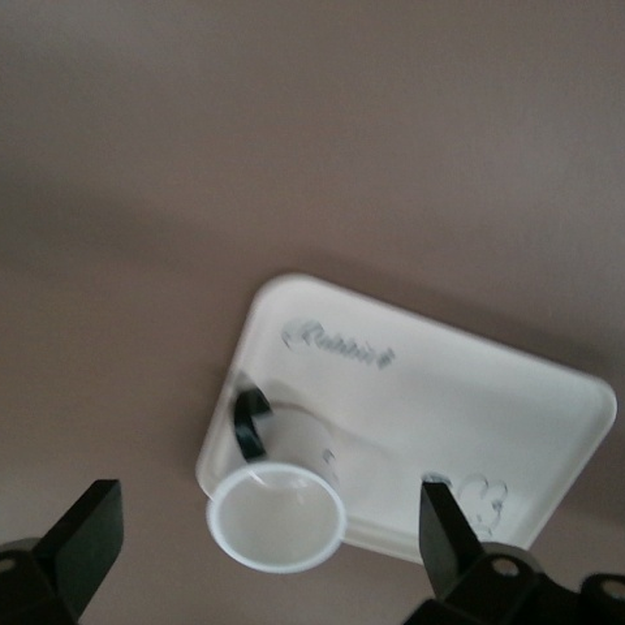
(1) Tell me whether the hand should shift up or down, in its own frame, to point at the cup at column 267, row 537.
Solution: down
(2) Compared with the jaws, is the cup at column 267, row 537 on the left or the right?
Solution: left
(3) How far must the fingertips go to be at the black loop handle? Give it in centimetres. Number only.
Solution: 20.0
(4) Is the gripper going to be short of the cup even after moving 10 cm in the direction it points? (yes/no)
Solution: yes
